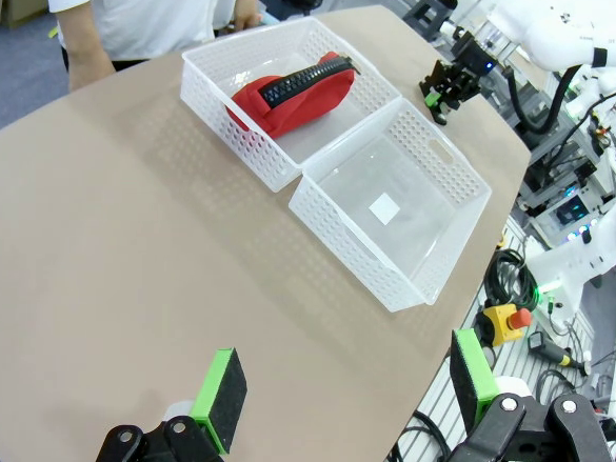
Distance of the spot at (166, 459) from the lens? I need it in cm.
About 8.6 cm

Which is nearest the camera out of the spot at (197, 222) and the spot at (68, 290)?
The spot at (68, 290)

Looking at this photo, what's the depth of the spot at (424, 189)? I need it in cm.
About 61.7 cm

Find the depth of the spot at (607, 434). I need it in cm.
About 63.8 cm

What's the z-distance of the spot at (394, 121) from the camera? I need it in cm.
About 61.6 cm

dist the spot at (424, 189) to the spot at (68, 290)? I need it in cm.
About 53.7 cm

Give me the depth of the spot at (187, 387). I need it in cm.
About 33.3 cm

